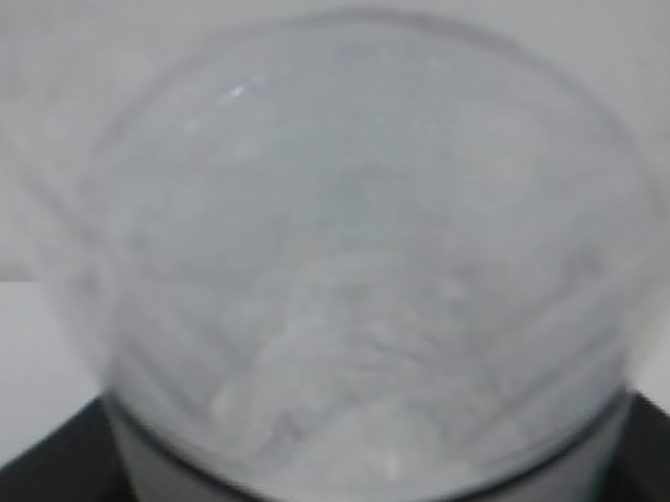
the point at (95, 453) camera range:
8.2 cm
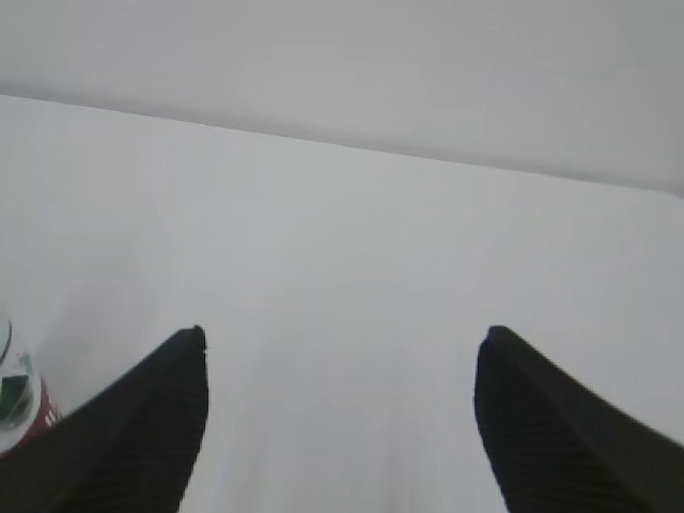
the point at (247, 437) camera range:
29.8 cm
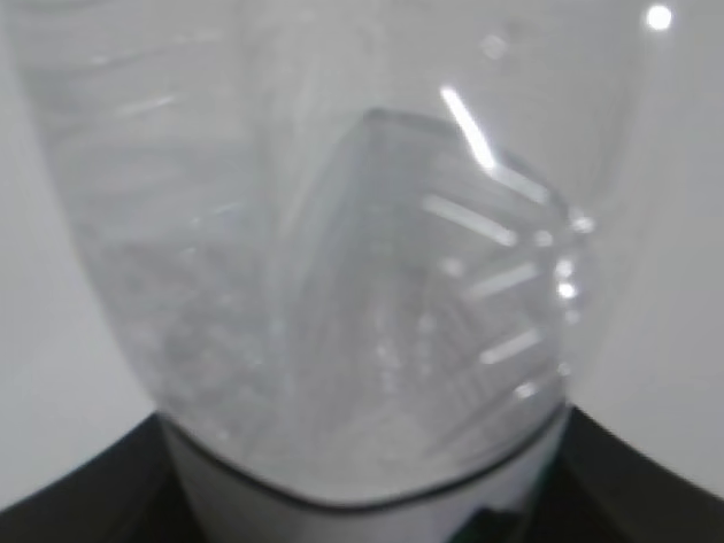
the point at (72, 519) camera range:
6.4 cm
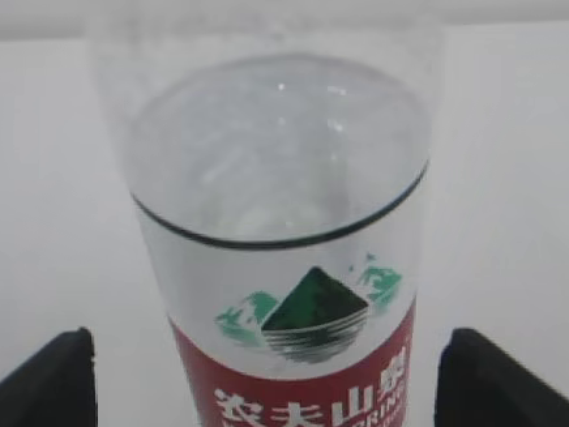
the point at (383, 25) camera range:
42.3 cm
